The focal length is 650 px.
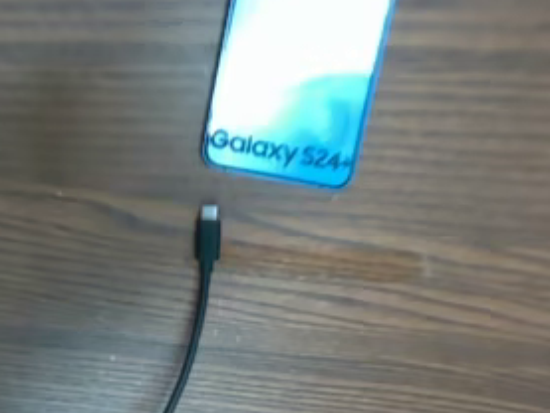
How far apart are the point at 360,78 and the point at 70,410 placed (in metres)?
0.221

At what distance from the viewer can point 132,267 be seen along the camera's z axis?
0.317 meters

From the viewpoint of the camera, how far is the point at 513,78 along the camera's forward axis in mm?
338

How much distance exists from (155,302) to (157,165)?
0.070 metres

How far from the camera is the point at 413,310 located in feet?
1.158

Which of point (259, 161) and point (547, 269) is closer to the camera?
point (259, 161)

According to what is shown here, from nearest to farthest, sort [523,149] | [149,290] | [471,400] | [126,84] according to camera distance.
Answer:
[126,84] < [149,290] < [523,149] < [471,400]

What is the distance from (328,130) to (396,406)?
0.528 ft

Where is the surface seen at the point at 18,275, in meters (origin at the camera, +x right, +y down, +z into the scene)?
(-0.125, 0.033, 0.307)

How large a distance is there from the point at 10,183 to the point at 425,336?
0.755 feet

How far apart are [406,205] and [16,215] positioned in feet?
0.639

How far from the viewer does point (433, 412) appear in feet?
1.207

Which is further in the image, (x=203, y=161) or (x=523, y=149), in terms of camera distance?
(x=523, y=149)

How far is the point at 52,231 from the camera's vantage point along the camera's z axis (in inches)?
12.06

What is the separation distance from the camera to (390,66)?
1.063 feet

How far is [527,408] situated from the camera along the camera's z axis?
1.245 ft

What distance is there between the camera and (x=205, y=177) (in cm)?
31.6

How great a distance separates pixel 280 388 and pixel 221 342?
0.043 meters

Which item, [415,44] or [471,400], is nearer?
[415,44]

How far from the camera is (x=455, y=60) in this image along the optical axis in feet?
1.083

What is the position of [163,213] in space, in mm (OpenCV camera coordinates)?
(-55, 3, 316)

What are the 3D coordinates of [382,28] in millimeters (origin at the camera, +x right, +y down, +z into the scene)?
(50, -84, 311)

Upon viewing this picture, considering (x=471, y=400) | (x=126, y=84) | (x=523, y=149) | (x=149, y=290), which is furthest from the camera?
(x=471, y=400)
